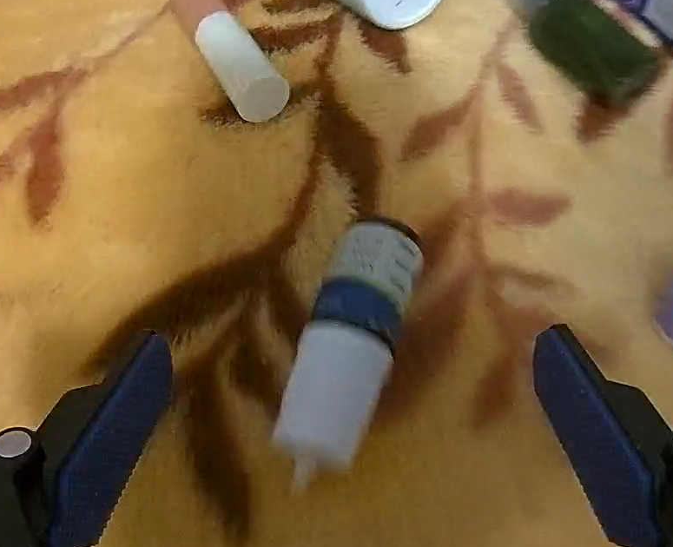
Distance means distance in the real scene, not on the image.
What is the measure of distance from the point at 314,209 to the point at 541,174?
77 millimetres

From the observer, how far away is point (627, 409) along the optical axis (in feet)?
0.26

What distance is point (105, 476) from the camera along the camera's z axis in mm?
80

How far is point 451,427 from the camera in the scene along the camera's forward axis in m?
0.13

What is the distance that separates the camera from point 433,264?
0.15 m

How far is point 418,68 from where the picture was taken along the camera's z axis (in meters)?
0.18

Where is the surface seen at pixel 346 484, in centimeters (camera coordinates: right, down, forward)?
(0.2, 4.8, 11.5)

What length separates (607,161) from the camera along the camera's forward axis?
17.2cm

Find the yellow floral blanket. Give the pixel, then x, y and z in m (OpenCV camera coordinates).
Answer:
(5,243), at (-0.101, -0.006, 0.141)

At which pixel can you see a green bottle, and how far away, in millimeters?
(587, 39), 171 millimeters

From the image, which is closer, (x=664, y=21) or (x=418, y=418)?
(x=418, y=418)

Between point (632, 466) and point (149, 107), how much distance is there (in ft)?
0.55

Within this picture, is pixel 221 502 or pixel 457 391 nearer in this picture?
pixel 221 502

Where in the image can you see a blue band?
(355, 305)

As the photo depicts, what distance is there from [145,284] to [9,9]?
0.17 m

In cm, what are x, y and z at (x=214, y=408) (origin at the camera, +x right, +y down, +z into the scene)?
(-2.9, 3.3, 12.5)

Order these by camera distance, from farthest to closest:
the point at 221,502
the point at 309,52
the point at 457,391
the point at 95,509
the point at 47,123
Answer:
the point at 309,52
the point at 47,123
the point at 457,391
the point at 221,502
the point at 95,509

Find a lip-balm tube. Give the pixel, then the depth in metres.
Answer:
(235,52), 0.160 metres

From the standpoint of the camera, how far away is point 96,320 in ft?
0.44

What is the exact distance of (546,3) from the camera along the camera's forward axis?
17.9cm

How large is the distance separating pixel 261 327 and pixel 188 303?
0.02m
